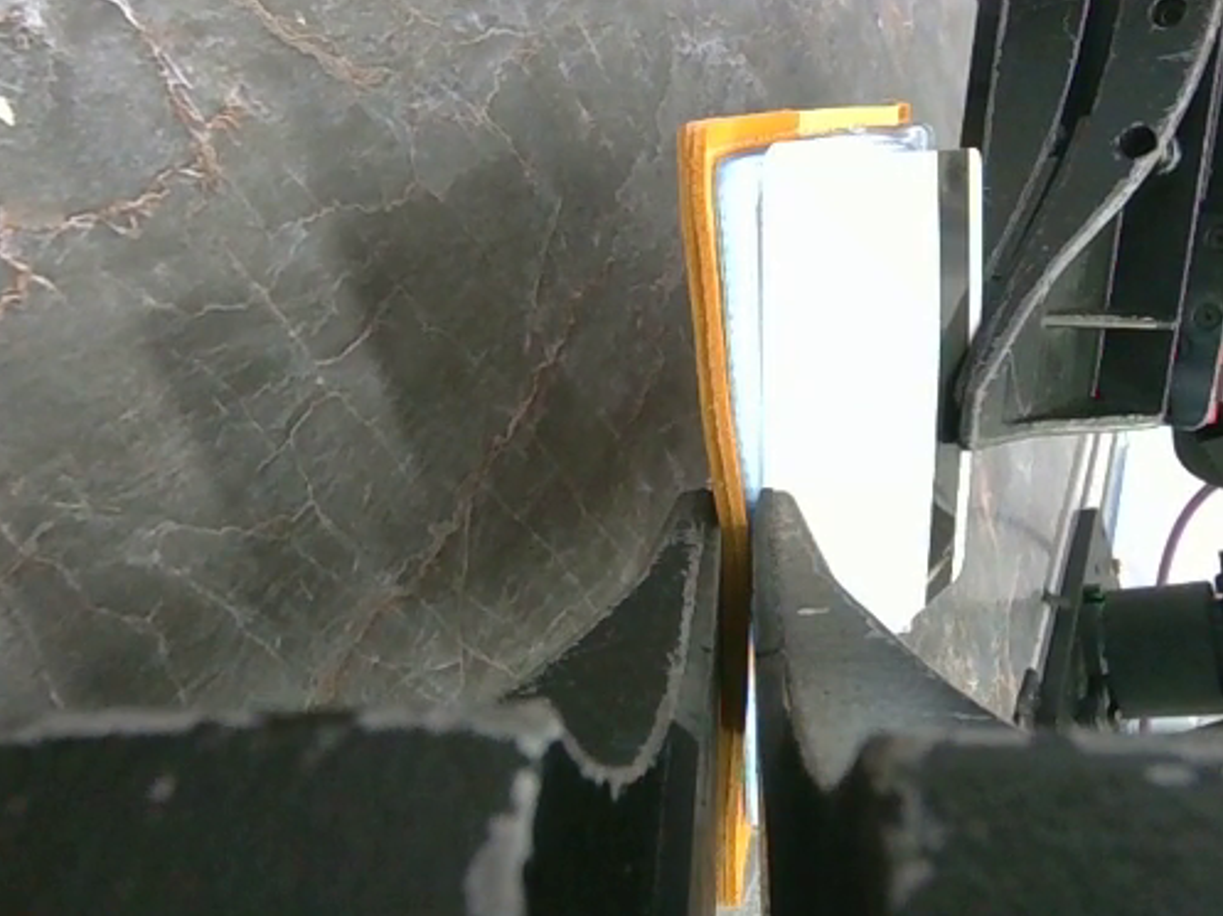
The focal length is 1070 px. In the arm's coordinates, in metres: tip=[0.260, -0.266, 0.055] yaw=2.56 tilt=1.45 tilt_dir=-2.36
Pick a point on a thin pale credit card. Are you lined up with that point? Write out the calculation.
Thin pale credit card: pixel (850, 355)
Going straight down, the gripper lands at: (474, 567)
Gap right in the image ≈ 0.007 m
Gap up in the image ≈ 0.025 m
Image right, in the arm's axes = (cos(yaw), sin(yaw)) = (cos(2.56), sin(2.56)) = (-0.836, 0.549)
Image up, in the arm's axes = (-sin(yaw), cos(yaw)) = (-0.549, -0.836)
Move = gap right × image right + gap up × image up = 0.007 × (-0.836, 0.549) + 0.025 × (-0.549, -0.836) = (-0.020, -0.017) m
Goal = tip + move = (0.260, -0.266) + (-0.020, -0.017) = (0.240, -0.283) m
Distance to move = √((-0.020)² + (-0.017)²) = 0.026 m
Lined up (within 0.02 m)? 0.026 ≥ 0.02, so no
